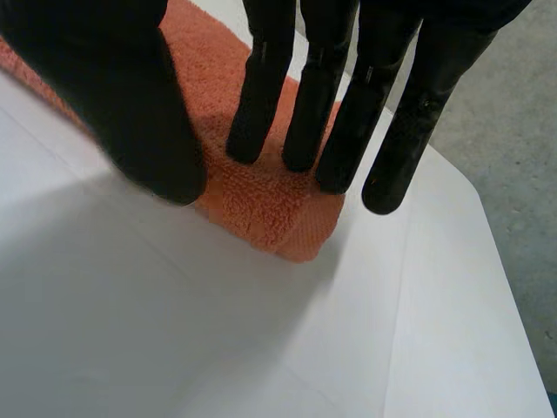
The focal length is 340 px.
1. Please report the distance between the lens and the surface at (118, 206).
122 mm
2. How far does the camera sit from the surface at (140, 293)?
106 mm
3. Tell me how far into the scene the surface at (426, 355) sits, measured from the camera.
172 mm
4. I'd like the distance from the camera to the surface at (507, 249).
594 mm
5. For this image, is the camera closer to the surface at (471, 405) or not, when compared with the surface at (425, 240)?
Yes
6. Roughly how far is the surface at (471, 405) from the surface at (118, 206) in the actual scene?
189 mm
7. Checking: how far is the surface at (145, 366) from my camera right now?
95 mm
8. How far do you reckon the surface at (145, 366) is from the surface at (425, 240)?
232 mm
